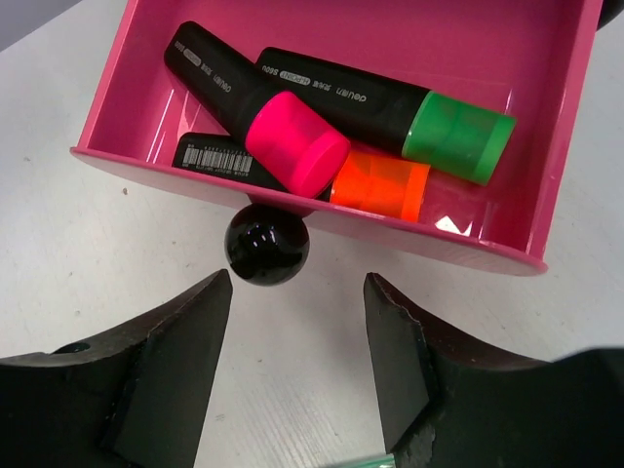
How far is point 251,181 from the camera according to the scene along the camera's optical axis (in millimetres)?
145

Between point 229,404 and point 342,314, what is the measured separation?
0.319 feet

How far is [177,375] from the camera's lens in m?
0.09

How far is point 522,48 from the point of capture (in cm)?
14.6

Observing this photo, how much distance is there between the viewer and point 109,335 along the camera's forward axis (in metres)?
0.09

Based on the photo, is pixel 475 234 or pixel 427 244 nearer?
pixel 427 244

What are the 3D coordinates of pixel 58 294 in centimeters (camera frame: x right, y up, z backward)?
(-20.6, -4.5, -30.7)

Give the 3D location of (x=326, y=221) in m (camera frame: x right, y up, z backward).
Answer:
(0.005, 0.006, -0.132)

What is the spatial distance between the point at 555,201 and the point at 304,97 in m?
0.10

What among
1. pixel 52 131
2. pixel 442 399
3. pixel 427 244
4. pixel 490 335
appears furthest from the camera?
pixel 52 131

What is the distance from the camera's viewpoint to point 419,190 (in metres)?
0.14

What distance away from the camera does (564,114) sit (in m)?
0.11

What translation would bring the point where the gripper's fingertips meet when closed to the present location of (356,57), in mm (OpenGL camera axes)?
(25, 95, -13)

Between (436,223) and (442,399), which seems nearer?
(442,399)

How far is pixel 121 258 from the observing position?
306 mm

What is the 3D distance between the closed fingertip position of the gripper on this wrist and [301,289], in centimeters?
12.2

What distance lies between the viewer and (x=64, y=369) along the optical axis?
5.0cm

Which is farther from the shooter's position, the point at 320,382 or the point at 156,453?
the point at 320,382

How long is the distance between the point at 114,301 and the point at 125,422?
0.26m

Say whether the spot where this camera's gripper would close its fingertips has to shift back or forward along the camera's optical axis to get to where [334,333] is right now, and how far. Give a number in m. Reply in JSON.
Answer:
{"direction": "forward", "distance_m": 0.107}

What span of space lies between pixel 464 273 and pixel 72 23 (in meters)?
0.46

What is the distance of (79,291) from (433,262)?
0.900 ft

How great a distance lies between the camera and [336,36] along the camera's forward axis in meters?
0.16

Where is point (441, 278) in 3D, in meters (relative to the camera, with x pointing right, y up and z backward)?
(0.086, -0.026, -0.254)

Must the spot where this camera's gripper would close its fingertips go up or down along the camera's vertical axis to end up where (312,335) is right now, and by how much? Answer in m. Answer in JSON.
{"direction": "down", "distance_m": 0.048}

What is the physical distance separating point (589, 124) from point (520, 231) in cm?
21.1

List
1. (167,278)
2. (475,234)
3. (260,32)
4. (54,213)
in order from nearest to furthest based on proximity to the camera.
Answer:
(475,234)
(260,32)
(167,278)
(54,213)
